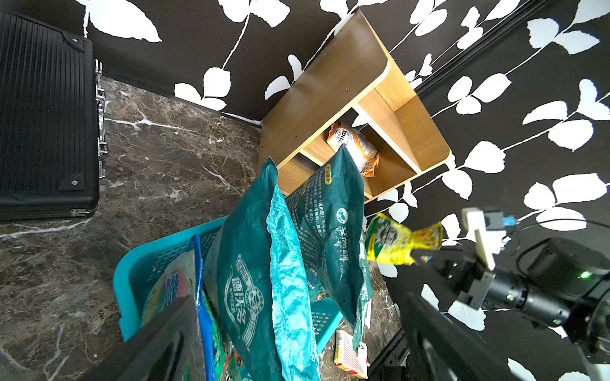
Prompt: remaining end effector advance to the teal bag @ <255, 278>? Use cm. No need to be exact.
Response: 7

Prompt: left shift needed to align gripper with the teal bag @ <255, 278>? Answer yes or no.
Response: Yes.

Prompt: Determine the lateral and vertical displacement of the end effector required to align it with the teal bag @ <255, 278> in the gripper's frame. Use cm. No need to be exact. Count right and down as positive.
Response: (-4, 7)

